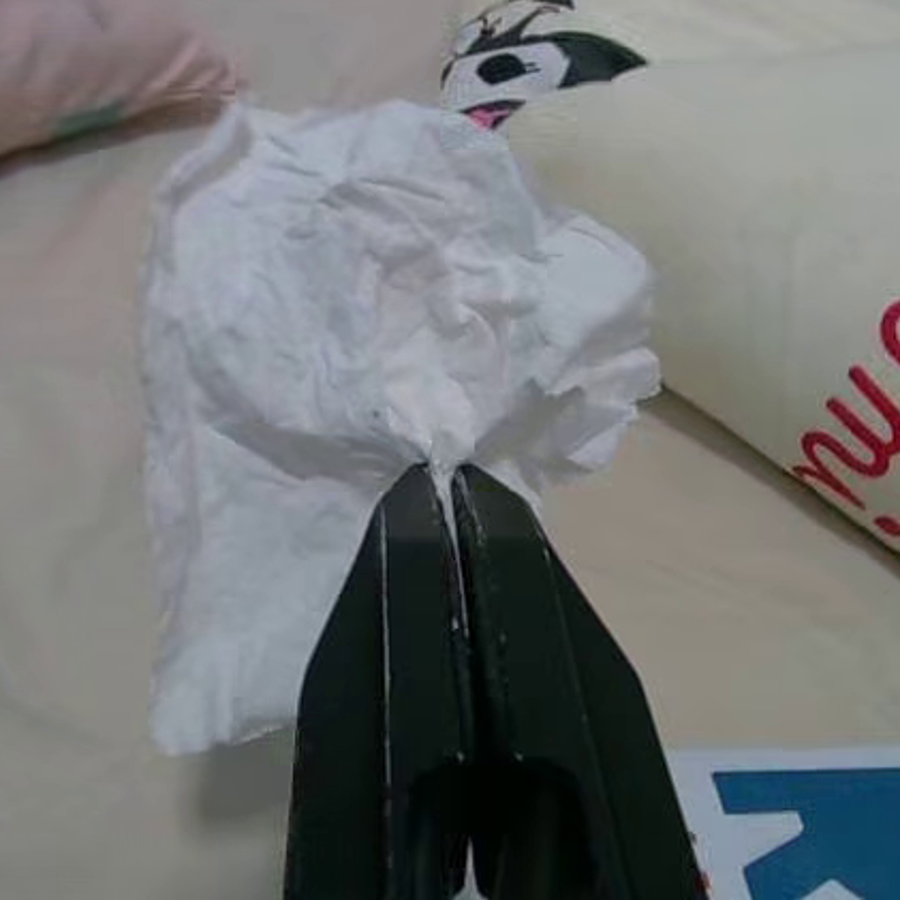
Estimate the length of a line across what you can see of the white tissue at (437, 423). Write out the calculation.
Physical size ~ 7.4 cm
Endpoints: (146, 431), (631, 418)
Apparent size = sqrt((631 - 146)**2 + (431 - 418)**2) = 485 px
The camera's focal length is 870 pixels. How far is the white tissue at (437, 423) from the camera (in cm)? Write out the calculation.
Depth = focal length * physical size / apparent size = 870 * 7.4 / 485 = 13.3 cm
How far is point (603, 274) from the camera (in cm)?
12.7
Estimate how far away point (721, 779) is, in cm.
17.5
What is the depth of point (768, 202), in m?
0.246
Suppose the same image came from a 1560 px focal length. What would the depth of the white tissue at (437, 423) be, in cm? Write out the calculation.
Depth = focal length * physical size / apparent size = 1560 * 7.4 / 485 = 23.8 cm
